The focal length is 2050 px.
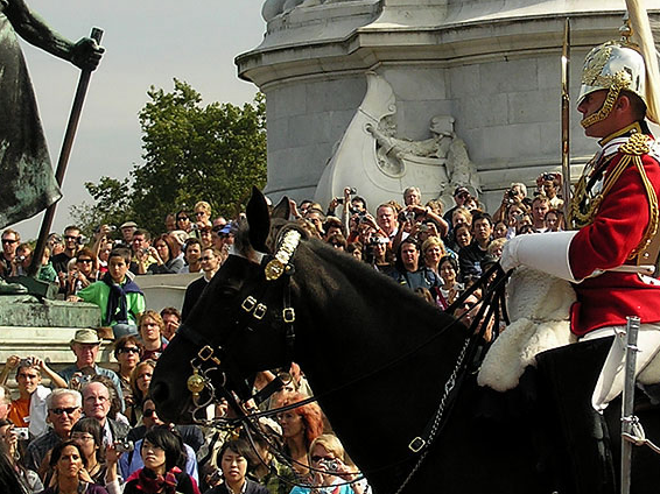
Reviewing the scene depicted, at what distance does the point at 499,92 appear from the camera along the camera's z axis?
23.3 meters

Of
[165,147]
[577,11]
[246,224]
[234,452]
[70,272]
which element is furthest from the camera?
[165,147]

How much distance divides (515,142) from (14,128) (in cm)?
1377

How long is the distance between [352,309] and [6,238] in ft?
40.5

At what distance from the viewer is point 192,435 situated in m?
10.1

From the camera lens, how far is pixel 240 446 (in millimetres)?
9323

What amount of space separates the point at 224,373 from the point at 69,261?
11.0 meters

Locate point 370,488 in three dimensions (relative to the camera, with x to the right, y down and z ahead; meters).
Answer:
(0.16, 0.93, 7.94)

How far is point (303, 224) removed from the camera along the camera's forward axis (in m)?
7.69

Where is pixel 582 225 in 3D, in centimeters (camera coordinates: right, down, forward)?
(93, -8, 751)

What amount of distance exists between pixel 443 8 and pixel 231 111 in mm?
28865

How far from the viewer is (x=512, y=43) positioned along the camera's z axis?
22939mm

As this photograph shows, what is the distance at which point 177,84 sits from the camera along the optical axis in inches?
2100

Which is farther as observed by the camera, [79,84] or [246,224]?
[79,84]

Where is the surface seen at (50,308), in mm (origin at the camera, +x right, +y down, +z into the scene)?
(-1390, 304, 10240)

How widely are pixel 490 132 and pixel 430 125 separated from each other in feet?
2.57

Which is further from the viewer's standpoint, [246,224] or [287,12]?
[287,12]

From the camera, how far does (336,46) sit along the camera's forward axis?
24732mm

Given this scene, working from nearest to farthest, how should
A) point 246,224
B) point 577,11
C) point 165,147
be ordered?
1. point 246,224
2. point 577,11
3. point 165,147

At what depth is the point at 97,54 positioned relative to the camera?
32.3 ft

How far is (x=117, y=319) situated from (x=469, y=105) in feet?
33.7

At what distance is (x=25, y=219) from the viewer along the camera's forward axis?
996cm

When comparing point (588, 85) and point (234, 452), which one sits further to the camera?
point (234, 452)
